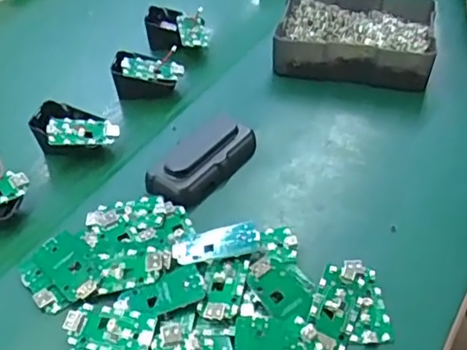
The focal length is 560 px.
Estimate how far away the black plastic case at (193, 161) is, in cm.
49.4
